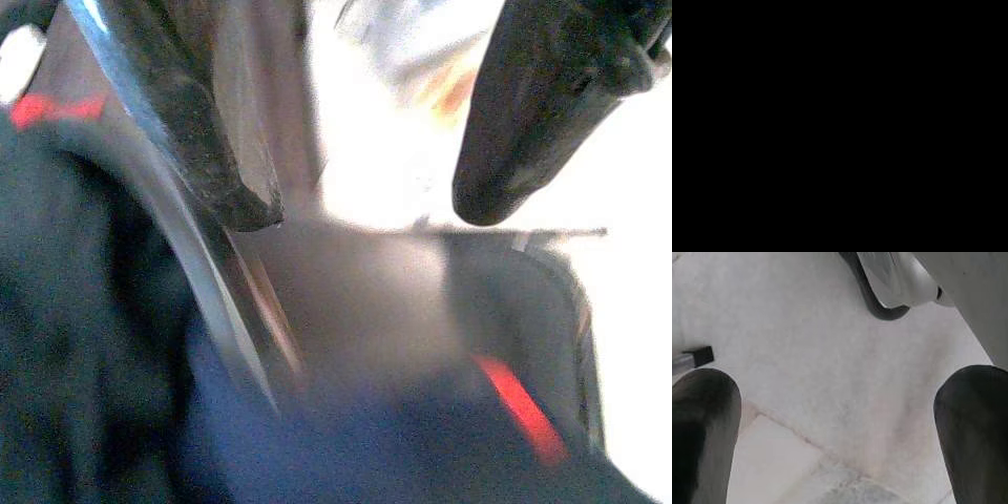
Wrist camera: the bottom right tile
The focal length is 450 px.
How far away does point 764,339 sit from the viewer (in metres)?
0.570

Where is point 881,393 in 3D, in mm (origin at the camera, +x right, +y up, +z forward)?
(56, -21, 602)

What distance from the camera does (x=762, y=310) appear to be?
1.836 ft

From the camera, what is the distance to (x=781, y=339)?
572 millimetres

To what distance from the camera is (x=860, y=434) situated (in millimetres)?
616

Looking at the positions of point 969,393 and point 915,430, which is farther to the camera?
point 915,430

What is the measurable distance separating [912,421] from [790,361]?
182mm

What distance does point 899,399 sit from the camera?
60.6 cm

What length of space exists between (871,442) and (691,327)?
28.0cm

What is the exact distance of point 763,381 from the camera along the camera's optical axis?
58.5cm

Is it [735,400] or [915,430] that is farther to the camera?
[915,430]

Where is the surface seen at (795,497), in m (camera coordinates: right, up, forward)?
(-0.061, -0.169, 0.635)

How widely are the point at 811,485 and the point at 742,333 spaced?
231 millimetres

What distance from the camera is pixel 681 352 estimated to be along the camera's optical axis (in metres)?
0.563

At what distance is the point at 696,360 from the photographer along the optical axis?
549 millimetres

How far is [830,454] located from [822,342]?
156 millimetres

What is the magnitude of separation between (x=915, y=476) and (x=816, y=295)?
0.285 metres

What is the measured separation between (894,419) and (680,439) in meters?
0.552

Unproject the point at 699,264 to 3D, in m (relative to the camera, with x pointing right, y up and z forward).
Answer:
(-0.168, 0.136, 0.537)

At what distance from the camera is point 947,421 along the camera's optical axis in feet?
0.320

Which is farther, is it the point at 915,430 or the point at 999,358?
the point at 915,430
